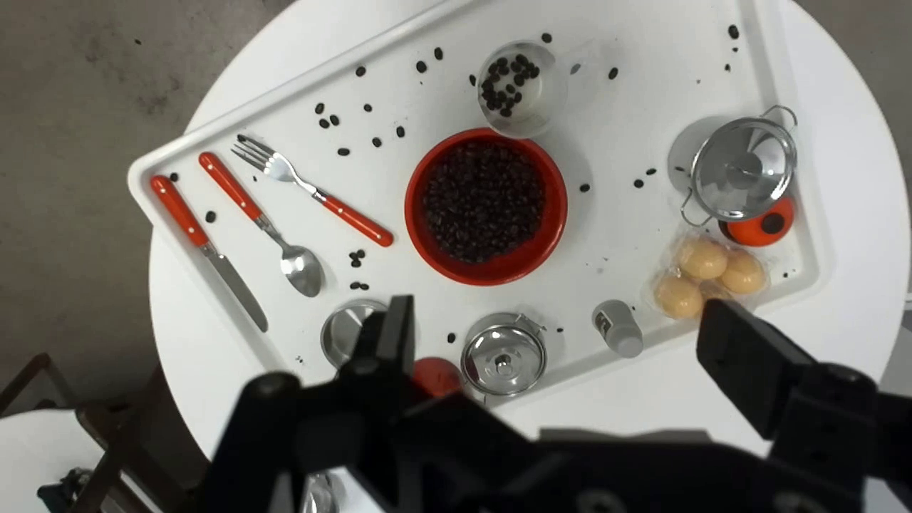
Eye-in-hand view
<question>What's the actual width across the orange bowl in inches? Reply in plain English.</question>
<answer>Best guess: 6.3 in.</answer>
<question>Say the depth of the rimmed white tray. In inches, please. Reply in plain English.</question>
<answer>Around 22.8 in.</answer>
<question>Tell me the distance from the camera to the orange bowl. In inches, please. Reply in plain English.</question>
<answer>21.4 in from the camera.</answer>
